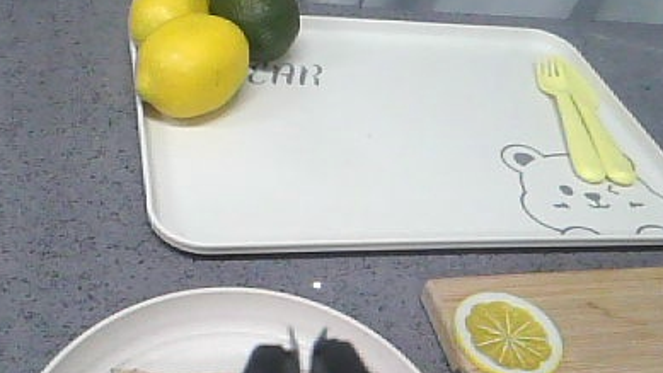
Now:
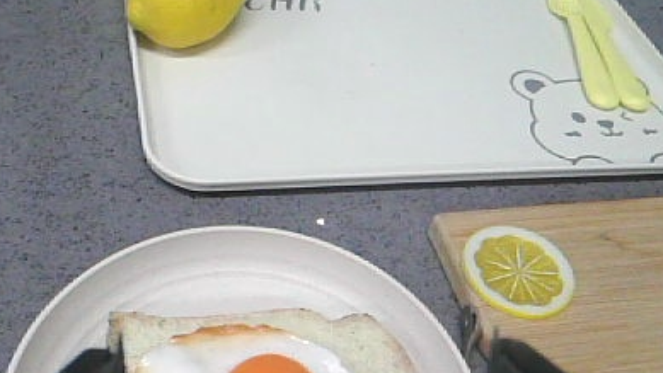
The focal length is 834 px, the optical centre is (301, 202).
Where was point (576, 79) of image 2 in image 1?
[564, 153]
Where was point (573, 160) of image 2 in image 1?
[561, 231]
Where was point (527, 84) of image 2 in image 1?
[517, 157]
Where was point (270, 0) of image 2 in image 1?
[271, 75]
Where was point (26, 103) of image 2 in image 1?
[36, 168]
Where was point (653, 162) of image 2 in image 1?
[639, 234]
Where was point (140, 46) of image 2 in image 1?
[147, 116]
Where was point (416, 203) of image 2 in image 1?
[410, 269]
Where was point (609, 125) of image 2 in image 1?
[596, 197]
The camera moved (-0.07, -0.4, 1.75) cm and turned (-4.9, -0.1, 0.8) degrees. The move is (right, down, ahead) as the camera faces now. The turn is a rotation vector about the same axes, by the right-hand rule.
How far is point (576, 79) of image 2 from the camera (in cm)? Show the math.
Same point in image 1: (564, 153)
Lens distortion: small
Corrected for the turn = (564, 153) rotated by (4.9, 0.1, -0.8) degrees = (567, 77)
Parallax in x = 567 - 576 = -9 px, too small to triangulate
Estimated depth ≈ 58.5 cm
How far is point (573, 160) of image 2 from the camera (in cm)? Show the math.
Same point in image 1: (561, 231)
Lens distortion: small
Corrected for the turn = (561, 231) rotated by (4.9, 0.1, -0.8) degrees = (563, 156)
Parallax in x = 563 - 573 = -10 px
Pixels from centre = 563 - 301 = 262 px
Depth = (focal length × move right - pixels from centre × move ahead) / parallax = (834 × (-0.07) - 262 × 1.75) / (-10) = (-58.38 - 458.5) / (-10) = -516.88 / (-10) = 51.7 cm
